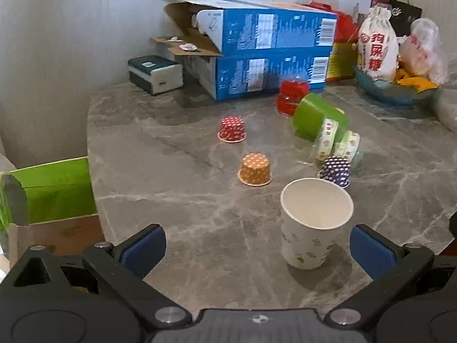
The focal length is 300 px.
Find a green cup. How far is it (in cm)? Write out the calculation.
Position in the image: (311, 111)
Opposite edges: (308, 139), (331, 104)
Size in the image = sqrt((331 - 308)**2 + (139 - 104)**2) = 42 px
Actual size ~ 7.4 cm
Distance = focal length * actual size / size in the image = 300 * 7.4 / 42 = 52.9 cm
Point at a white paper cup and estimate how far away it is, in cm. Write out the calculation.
Position in the image: (315, 208)
Opposite edges: (316, 178), (318, 267)
Size in the image = sqrt((318 - 316)**2 + (267 - 178)**2) = 89 px
Actual size ~ 9.4 cm
Distance = focal length * actual size / size in the image = 300 * 9.4 / 89 = 31.7 cm
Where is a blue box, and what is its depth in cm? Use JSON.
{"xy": [253, 72], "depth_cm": 64.4}
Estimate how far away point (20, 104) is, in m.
0.59
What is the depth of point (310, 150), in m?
0.50
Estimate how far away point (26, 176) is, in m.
0.38
